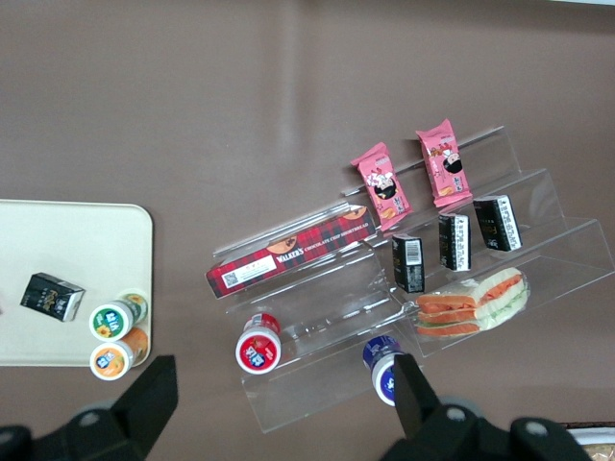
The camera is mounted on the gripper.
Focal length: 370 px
Query: How far forward must the end effector still travel before its fingertips come level with the sandwich at pixel (471, 306)? Give it in millimetres. Return JSON.
Result: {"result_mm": 231}
Query: Should the jaws be shifted right to match up with the sandwich at pixel (471, 306)? Return JSON.
Result: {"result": true}
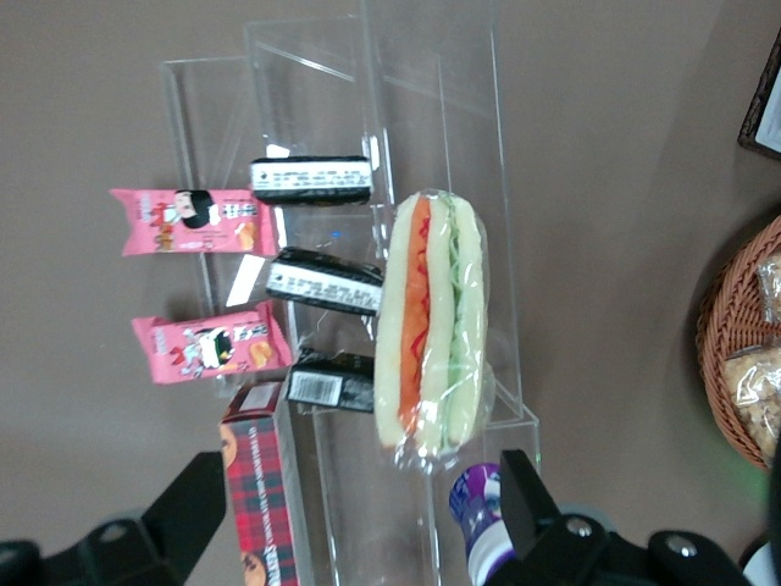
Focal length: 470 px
Query: How far forward must the end effector still travel before its fingertips come level with the sandwich at pixel (430, 359)? Give it in millimetres. Return JSON.
Result: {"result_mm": 70}
Query: Should the jaws be shifted right to match up with the pink snack packet at pixel (186, 220)? Return JSON.
Result: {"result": false}
